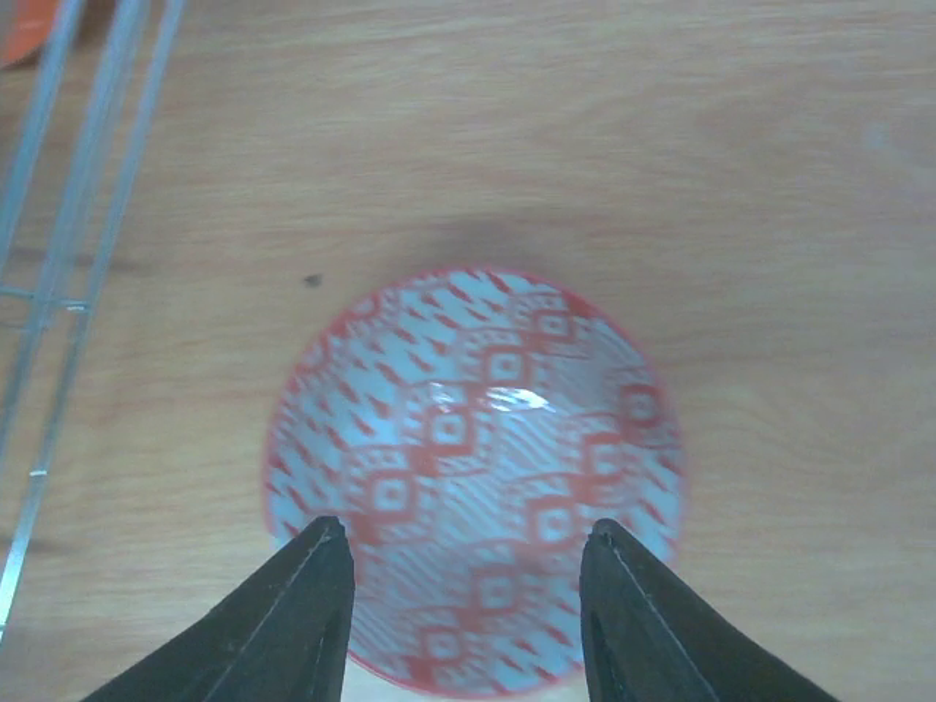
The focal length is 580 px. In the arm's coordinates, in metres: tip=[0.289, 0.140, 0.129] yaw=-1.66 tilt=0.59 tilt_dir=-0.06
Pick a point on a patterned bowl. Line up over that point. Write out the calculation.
Patterned bowl: pixel (473, 416)
Where the gripper would land: (475, 485)
Gap right in the picture: about -0.001 m
Gap up in the picture: about 0.025 m
Picture right, in the arm's axes = (cos(yaw), sin(yaw)) = (cos(-1.66), sin(-1.66)) = (-0.089, -0.996)
Picture up, in the arm's axes = (-sin(yaw), cos(yaw)) = (0.996, -0.089)
Move = gap right * picture right + gap up * picture up = -0.001 * (-0.089, -0.996) + 0.025 * (0.996, -0.089) = (0.025, -0.001) m
Goal = tip + move = (0.289, 0.140) + (0.025, -0.001) = (0.314, 0.139) m
Length of the move = sqrt(0.025^2 + (-0.001)^2) = 0.025 m
Lined up before the move (within 0.02 m)? 0.025 >= 0.02, so no
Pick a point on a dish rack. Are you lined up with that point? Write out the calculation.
Dish rack: pixel (47, 300)
Where the gripper would land: (475, 485)
Gap right in the picture: about -0.170 m
Gap up in the picture: about 0.070 m
Picture right, in the arm's axes = (cos(yaw), sin(yaw)) = (cos(-1.66), sin(-1.66)) = (-0.089, -0.996)
Picture up, in the arm's axes = (-sin(yaw), cos(yaw)) = (0.996, -0.089)
Move = gap right * picture right + gap up * picture up = -0.170 * (-0.089, -0.996) + 0.070 * (0.996, -0.089) = (0.085, 0.163) m
Goal = tip + move = (0.289, 0.140) + (0.085, 0.163) = (0.374, 0.303) m
Length of the move = sqrt(0.085^2 + 0.163^2) = 0.184 m
Lined up (within 0.02 m)? 0.184 >= 0.02, so no
